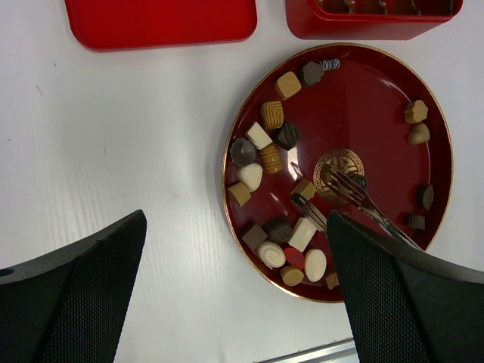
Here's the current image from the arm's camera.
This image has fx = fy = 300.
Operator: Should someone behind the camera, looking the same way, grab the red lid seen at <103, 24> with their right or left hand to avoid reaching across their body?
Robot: left
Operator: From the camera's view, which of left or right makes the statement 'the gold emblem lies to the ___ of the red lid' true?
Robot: right
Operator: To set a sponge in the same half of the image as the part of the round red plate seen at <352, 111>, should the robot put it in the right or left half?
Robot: right
